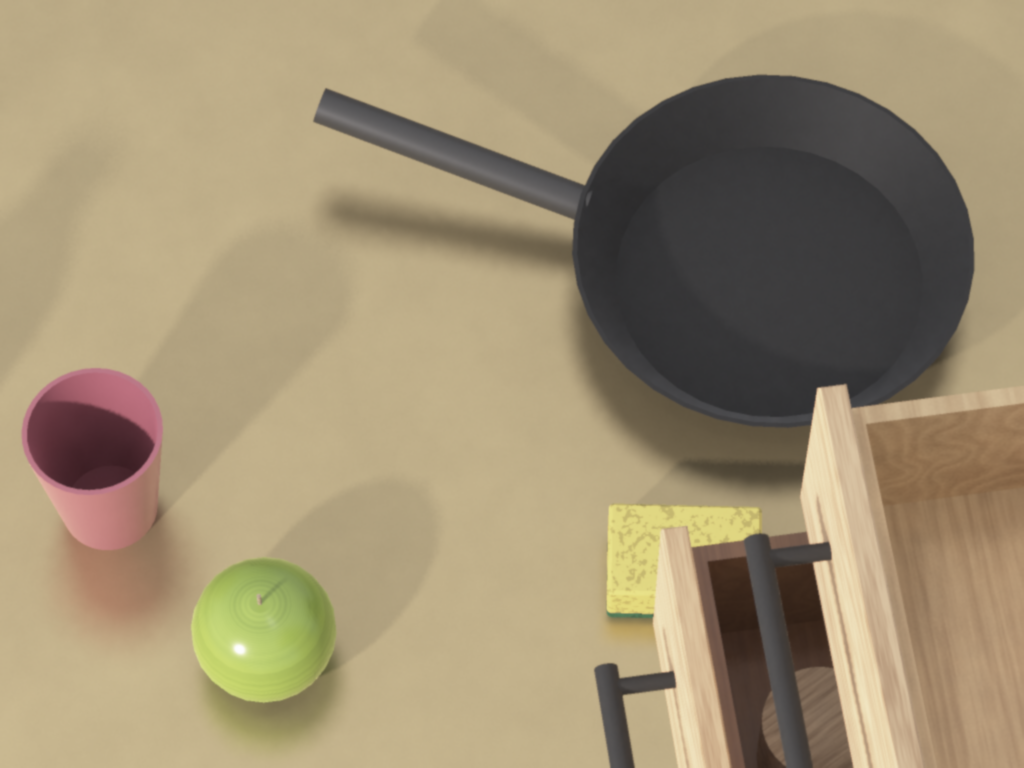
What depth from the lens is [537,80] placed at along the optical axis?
2.32 m

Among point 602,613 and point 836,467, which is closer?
point 836,467

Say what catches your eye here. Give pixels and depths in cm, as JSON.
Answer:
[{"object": "cup", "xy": [97, 453], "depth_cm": 218.7}]

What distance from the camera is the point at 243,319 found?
7.374ft

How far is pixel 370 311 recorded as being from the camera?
2250mm

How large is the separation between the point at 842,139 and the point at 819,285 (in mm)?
96

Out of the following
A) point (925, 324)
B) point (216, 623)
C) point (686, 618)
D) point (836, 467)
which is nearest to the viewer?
point (836, 467)

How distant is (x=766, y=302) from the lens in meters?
2.25

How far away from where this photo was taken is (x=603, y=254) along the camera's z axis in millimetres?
2247

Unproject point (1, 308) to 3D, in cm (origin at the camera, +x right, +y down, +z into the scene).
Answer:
(-30.9, -4.6, 225.1)

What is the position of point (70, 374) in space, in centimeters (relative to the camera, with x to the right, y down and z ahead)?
(-25.1, -0.5, 211.7)

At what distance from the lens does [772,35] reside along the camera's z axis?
2337mm

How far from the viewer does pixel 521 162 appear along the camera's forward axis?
2.24 meters

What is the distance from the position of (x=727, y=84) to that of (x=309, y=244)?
273mm

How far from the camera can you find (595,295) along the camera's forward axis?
87.35 inches

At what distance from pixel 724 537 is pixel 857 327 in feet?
0.58

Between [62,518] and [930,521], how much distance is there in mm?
687

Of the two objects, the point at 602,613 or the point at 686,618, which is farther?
the point at 602,613
